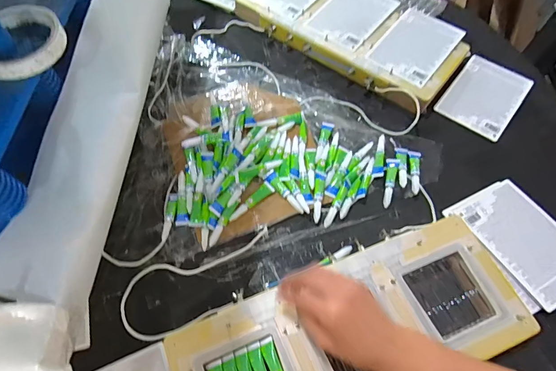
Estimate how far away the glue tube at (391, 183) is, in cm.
54.6
